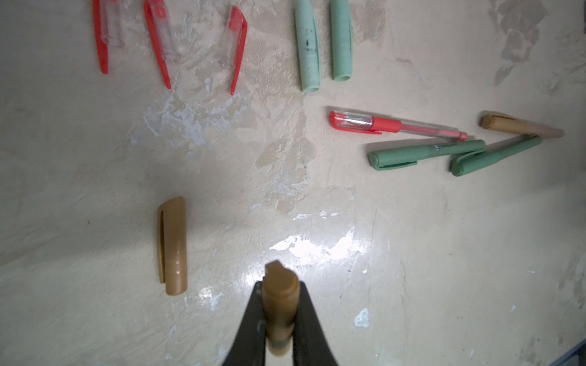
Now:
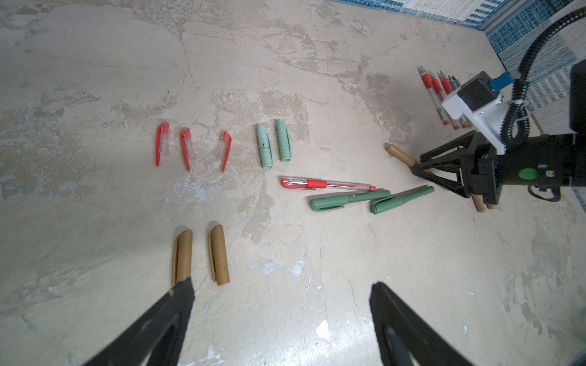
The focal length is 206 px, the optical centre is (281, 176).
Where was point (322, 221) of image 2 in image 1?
[382, 183]
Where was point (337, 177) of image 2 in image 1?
[414, 114]
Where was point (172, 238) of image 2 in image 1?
[153, 207]
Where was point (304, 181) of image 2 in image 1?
[367, 120]
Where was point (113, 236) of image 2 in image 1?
[47, 204]
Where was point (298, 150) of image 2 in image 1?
[363, 60]
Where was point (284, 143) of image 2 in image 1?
[343, 44]
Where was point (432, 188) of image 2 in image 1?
[539, 139]
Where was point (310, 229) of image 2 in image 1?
[364, 195]
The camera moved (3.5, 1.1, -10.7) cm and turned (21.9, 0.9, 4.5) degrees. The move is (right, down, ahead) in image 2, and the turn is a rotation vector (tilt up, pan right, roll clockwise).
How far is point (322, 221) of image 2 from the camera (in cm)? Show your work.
Same point in image 1: (382, 183)
Lens distortion: small
Without the rotation = (382, 183) rotated by (-21.9, -0.9, -4.5) degrees = (390, 258)
Disparity in x = 390 - 322 = 68 px
Pixels from centre = 390 - 281 = 109 px
Depth = (focal length * move right - pixels from centre * move ahead) / disparity = (206 * 3.5 - 109 * (-10.7)) / 68 = (721 - (-1166.3)) / 68 = 1887.3 / 68 = 27.8 cm
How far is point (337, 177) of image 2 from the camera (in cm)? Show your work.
Same point in image 1: (414, 114)
Lens distortion: small
Without the rotation = (414, 114) rotated by (-21.9, -0.9, -4.5) degrees = (401, 185)
Disparity in x = 401 - 337 = 64 px
Pixels from centre = 401 - 281 = 120 px
Depth = (focal length * move right - pixels from centre * move ahead) / disparity = (206 * 3.5 - 120 * (-10.7)) / 64 = (721 - (-1284)) / 64 = 2005 / 64 = 31.3 cm
